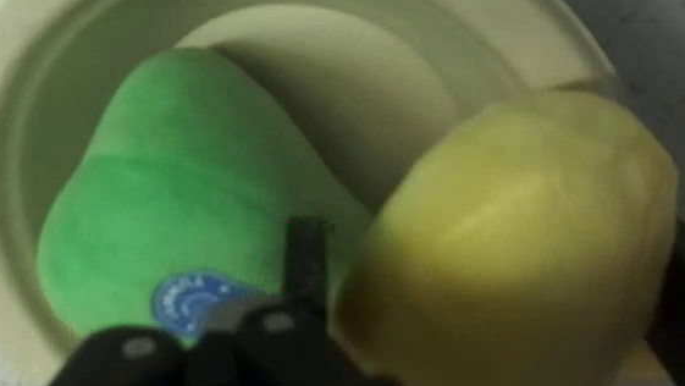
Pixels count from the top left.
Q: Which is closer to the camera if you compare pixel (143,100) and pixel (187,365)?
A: It's pixel (187,365).
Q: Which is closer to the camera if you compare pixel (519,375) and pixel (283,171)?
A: It's pixel (519,375).
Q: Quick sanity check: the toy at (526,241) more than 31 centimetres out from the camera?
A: no
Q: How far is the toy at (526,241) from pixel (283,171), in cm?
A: roughly 5.9 centimetres
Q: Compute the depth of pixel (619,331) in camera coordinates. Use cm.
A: Roughly 14.9 centimetres.
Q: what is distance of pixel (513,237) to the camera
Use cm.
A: Pixel (513,237) sits about 14.1 centimetres away.
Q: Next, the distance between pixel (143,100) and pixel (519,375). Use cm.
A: Roughly 9.1 centimetres.
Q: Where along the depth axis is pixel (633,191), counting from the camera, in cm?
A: I'd estimate 14.4 centimetres.
